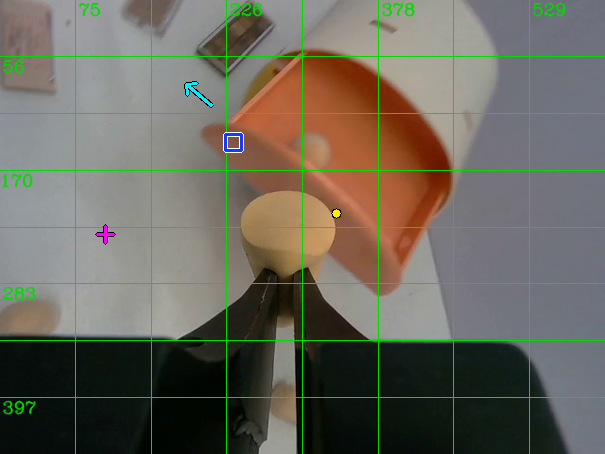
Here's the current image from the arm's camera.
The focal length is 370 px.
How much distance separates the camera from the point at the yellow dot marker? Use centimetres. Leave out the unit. 26.6
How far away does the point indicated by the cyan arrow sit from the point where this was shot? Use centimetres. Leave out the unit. 47.9
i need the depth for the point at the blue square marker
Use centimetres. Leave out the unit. 27.1
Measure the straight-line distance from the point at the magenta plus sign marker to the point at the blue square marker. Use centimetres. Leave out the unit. 22.1
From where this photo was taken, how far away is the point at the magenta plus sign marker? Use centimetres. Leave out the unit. 40.2
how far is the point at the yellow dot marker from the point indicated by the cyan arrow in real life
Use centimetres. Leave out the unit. 32.8
